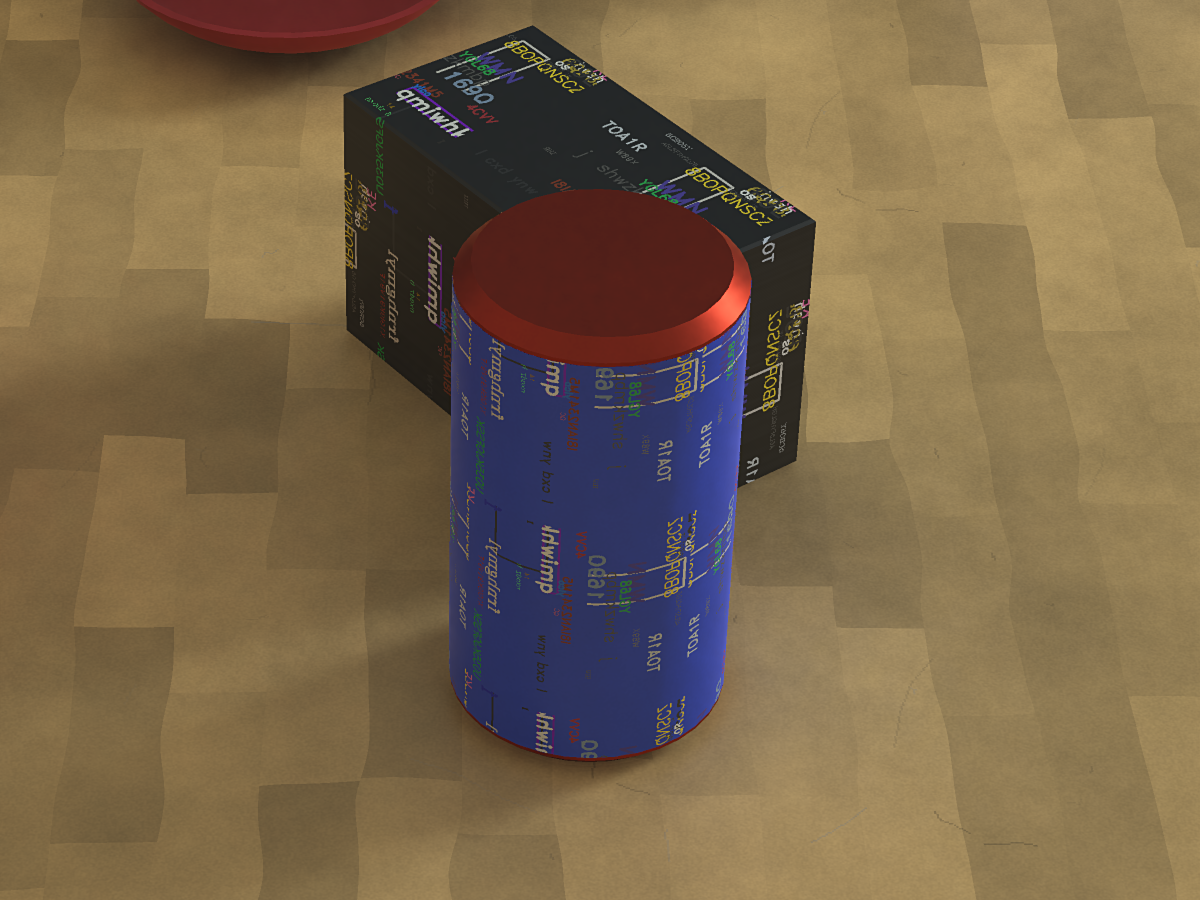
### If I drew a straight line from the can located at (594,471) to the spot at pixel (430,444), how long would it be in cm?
15.9 centimetres

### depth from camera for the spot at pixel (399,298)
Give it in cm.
93.2 centimetres

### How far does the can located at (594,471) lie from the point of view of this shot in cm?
77.0 centimetres

